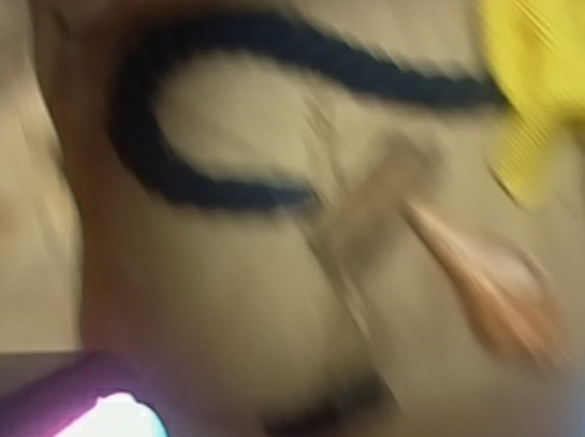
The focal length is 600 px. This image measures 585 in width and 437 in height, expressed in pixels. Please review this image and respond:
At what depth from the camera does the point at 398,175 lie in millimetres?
220

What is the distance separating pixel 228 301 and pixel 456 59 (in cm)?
12.7

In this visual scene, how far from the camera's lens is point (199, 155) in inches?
9.23

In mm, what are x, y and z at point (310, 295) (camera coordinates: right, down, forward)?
(7, 29, 228)

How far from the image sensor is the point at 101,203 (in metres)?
0.236

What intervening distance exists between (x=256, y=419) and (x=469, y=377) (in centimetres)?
8.2

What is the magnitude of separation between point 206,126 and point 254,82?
2.5 cm

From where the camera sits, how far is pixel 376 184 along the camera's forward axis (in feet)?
0.722

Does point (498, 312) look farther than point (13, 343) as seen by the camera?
Yes

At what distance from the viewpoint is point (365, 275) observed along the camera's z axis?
0.742 ft

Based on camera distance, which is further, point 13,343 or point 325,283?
point 325,283

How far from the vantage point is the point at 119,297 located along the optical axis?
0.237 metres

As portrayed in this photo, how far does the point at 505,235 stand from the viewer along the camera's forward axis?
223 millimetres

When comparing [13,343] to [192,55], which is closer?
[13,343]

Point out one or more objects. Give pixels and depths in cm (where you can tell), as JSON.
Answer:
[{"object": "orange shell", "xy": [498, 288], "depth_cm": 21.1}, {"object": "rope", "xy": [137, 106]}]

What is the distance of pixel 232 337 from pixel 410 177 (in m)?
0.091

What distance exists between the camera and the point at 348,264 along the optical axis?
22.4cm

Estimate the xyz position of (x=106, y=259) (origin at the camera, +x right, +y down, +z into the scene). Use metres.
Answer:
(-0.071, 0.016, 0.237)
